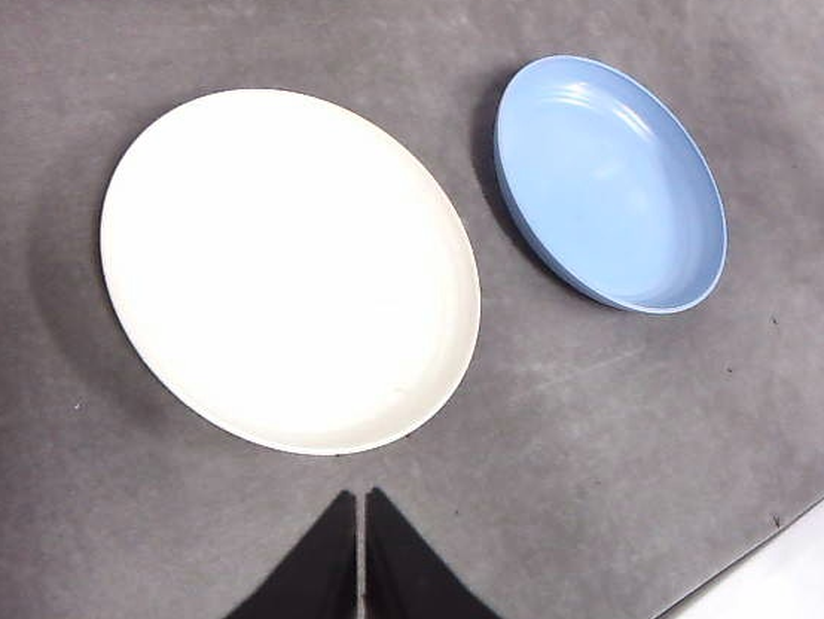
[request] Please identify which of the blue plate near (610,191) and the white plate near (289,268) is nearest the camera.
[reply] the white plate
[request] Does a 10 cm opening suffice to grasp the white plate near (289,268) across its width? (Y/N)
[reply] N
